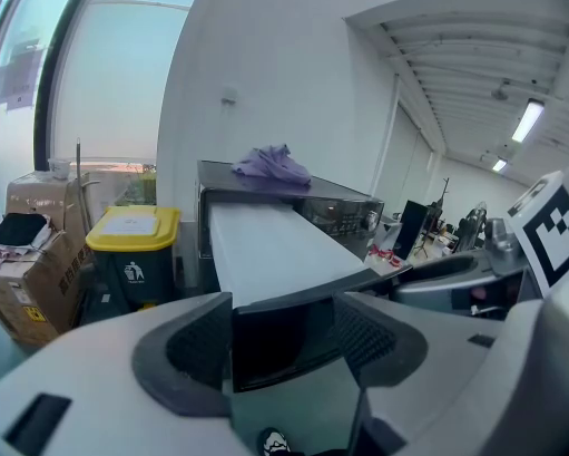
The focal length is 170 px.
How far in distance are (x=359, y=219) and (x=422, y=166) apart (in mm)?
4943

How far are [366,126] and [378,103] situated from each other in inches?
15.29

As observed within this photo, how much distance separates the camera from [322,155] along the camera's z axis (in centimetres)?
138.4

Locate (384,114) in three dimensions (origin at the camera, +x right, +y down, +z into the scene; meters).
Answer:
(1.294, -1.421, 1.674)

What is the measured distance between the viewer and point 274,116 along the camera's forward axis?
1.00 m

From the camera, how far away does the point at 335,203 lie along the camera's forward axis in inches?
15.50

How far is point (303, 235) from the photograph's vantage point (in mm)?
191

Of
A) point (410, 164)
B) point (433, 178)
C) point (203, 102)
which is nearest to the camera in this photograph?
point (203, 102)

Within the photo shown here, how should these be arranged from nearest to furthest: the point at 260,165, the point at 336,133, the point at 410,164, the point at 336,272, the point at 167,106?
the point at 336,272
the point at 260,165
the point at 167,106
the point at 336,133
the point at 410,164

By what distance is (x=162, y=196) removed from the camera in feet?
2.74

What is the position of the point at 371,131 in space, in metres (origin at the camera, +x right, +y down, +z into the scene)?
(1.026, -1.115, 1.647)

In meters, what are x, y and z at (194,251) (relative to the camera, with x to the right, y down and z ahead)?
(-0.549, 0.150, 0.950)

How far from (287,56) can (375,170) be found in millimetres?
1753

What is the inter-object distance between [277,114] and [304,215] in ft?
3.28

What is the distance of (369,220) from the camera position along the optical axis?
497 mm

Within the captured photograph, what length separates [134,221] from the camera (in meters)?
0.57

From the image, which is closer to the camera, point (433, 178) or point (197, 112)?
point (197, 112)

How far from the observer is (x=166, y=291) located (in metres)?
0.68

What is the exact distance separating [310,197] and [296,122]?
41.15 inches

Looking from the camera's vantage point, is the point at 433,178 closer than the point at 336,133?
No

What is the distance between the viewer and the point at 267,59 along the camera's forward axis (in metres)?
0.78

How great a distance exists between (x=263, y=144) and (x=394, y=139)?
8.190ft
